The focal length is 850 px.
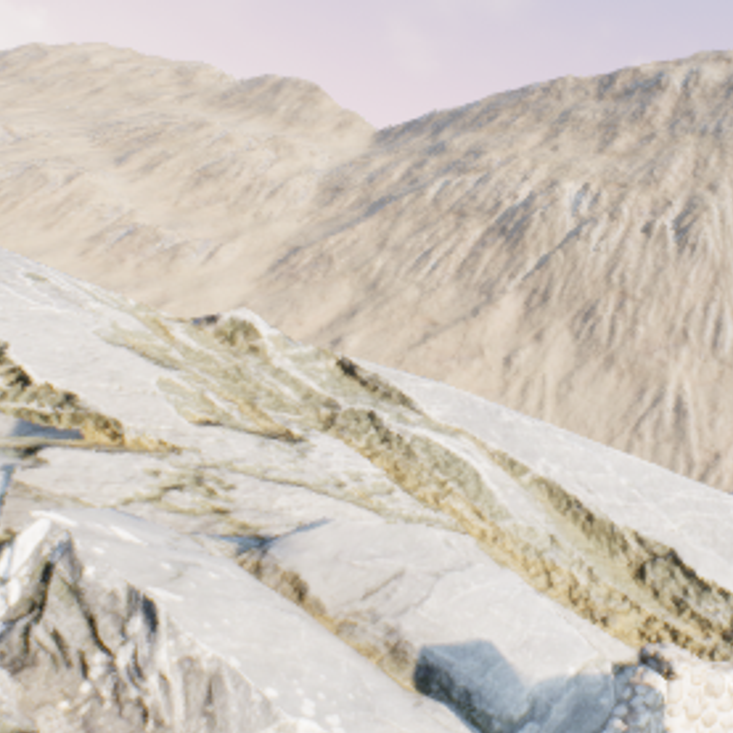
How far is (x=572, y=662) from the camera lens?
11.0 metres

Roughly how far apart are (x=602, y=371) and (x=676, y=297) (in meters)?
9.45

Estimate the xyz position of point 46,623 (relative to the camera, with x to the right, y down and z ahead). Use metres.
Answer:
(-2.53, 2.02, 8.27)

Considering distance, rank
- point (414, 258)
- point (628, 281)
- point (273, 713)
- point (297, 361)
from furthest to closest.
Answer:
point (414, 258) → point (628, 281) → point (297, 361) → point (273, 713)

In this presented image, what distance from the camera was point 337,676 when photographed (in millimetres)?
9238

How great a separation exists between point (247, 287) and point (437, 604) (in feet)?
186

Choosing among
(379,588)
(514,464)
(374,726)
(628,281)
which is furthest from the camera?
(628,281)

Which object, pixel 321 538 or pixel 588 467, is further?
pixel 588 467

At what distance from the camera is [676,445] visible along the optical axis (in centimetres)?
4551

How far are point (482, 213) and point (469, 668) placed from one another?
62.1 m

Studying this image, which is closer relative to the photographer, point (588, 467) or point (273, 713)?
point (273, 713)

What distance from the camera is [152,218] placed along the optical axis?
76.7m

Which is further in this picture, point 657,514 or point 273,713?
point 657,514

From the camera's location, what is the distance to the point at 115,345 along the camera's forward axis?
53.6ft

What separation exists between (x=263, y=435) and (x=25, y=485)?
155 inches

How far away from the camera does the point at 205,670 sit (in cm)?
819

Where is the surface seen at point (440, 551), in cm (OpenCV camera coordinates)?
(110, 236, 1189)

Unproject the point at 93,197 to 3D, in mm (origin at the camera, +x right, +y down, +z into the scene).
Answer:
(-22402, -15046, 76555)

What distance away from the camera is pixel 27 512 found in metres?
12.2

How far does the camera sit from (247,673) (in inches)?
324

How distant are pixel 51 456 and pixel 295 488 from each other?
3509 millimetres

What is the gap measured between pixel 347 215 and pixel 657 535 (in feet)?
208

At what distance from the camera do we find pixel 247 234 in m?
75.1
